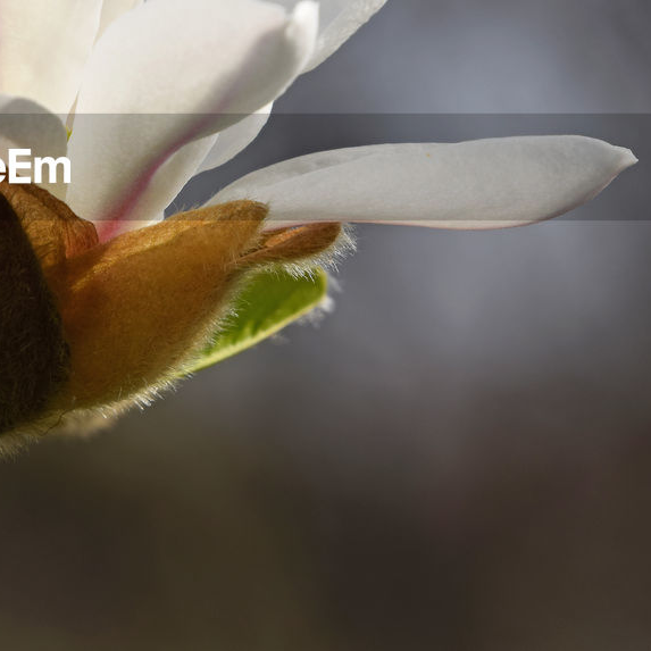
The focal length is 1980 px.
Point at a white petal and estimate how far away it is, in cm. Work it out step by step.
Position in the image: (436, 183)
Edge pixels: (211, 200), (634, 163)
Size in pixels = sqrt((634 - 211)^2 + (200 - 163)^2) = 425 px
Physical size: about 2.8 cm
Depth = focal length * physical size / size in pixels = 1980 * 2.8 / 425 = 13.0 cm
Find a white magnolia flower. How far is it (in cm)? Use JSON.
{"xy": [89, 13], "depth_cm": 13.7}
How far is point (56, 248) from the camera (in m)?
0.14
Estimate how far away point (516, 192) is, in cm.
13.0
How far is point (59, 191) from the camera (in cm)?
14.0
